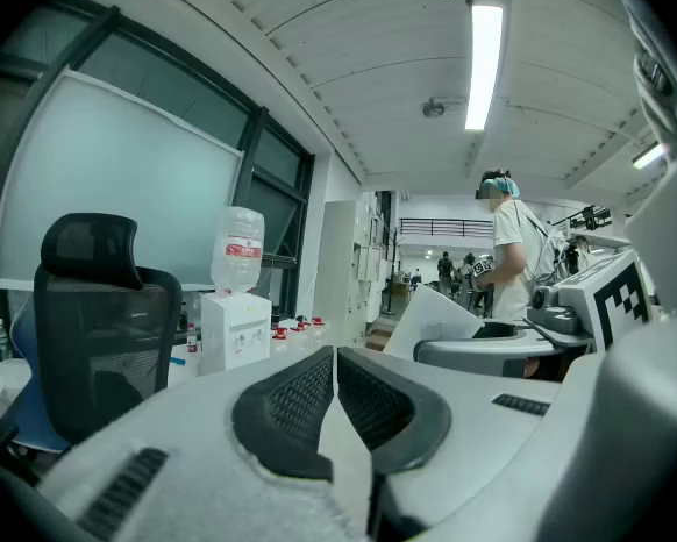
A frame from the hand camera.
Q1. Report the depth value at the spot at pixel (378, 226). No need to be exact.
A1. Depth: 106 in.

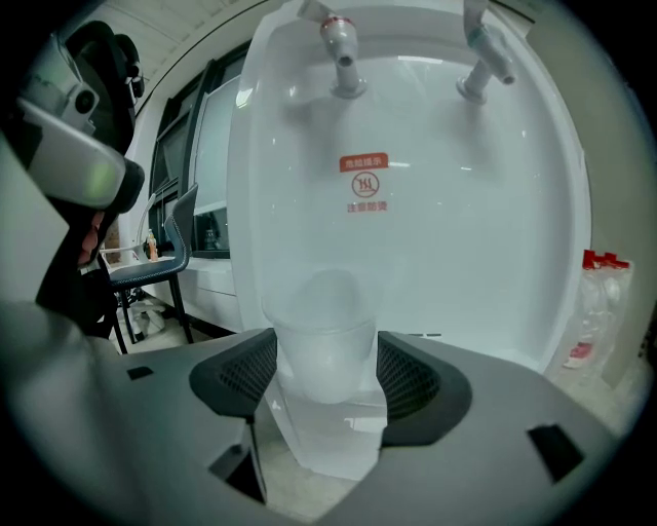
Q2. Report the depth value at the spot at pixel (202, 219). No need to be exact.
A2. Depth: 44 in.

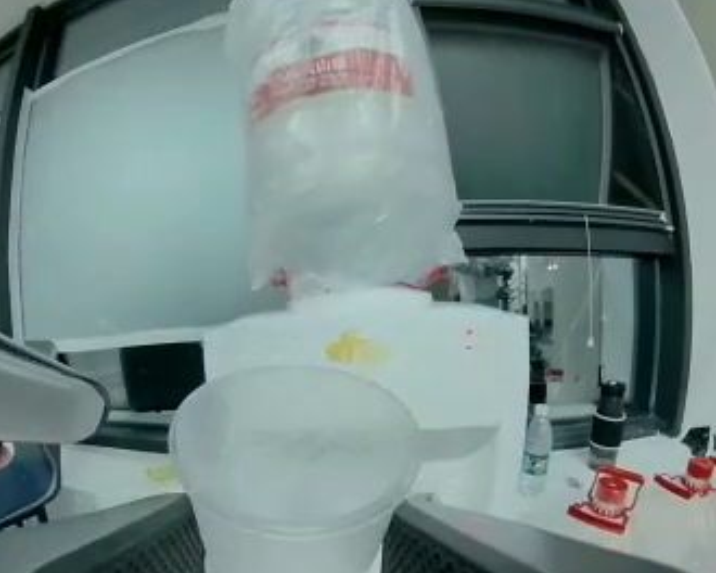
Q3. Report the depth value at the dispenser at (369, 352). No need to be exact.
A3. Depth: 11 in.

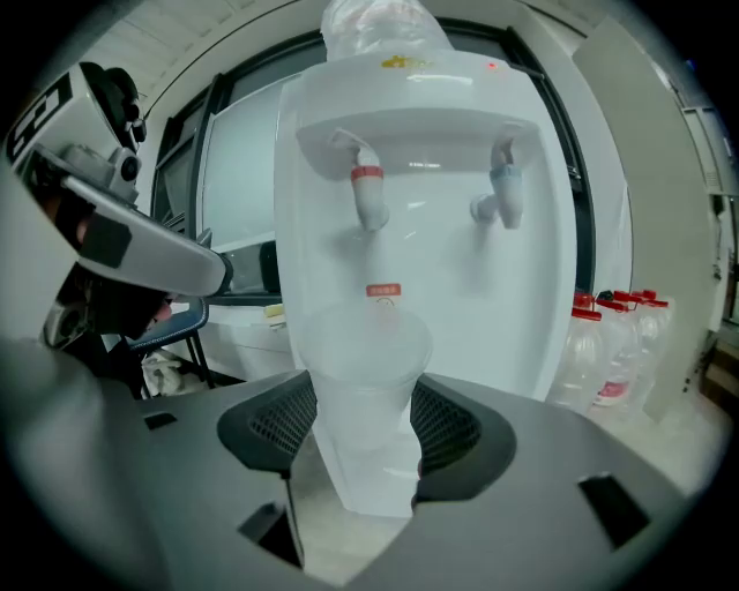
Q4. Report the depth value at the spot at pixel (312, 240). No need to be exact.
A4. Depth: 7 in.

